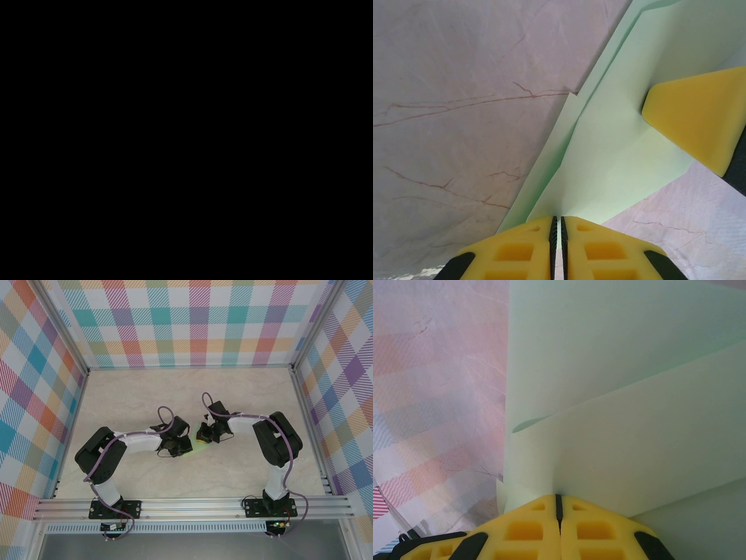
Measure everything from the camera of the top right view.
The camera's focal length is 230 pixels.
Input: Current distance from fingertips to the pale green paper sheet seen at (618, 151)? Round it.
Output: 0.04 m.
